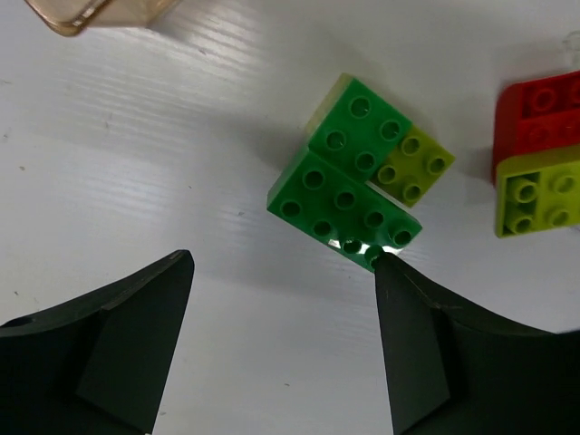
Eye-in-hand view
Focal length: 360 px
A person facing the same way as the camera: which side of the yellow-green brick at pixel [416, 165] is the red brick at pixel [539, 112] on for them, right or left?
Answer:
right
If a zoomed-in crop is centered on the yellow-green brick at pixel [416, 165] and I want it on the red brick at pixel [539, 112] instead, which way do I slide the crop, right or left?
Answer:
right
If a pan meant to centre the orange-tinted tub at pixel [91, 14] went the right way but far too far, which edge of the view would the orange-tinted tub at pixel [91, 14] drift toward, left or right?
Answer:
right
